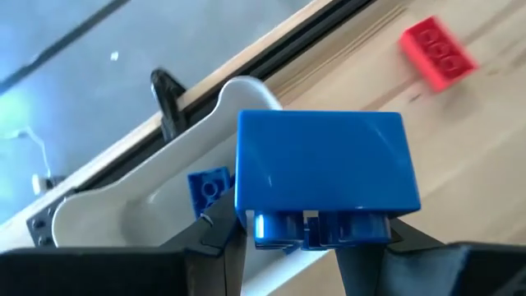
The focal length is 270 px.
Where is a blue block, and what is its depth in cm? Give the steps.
Position in the image: (324, 159)
Endpoints: (236, 178), (415, 181)
Apparent span = √((415 - 236)² + (181 - 178)²) = 179 px
True span ≈ 4.1 cm
Distance = focal length × true span / apparent span = 270 × 4.1 / 179 = 6.2 cm
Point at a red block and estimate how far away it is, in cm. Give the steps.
Position in the image: (437, 54)
Endpoints: (414, 26), (457, 80)
Apparent span = √((457 - 414)² + (80 - 26)²) = 69 px
True span ≈ 6.4 cm
Distance = focal length × true span / apparent span = 270 × 6.4 / 69 = 25.0 cm
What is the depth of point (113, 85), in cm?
138.6
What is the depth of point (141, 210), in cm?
27.6
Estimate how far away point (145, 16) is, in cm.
142.9
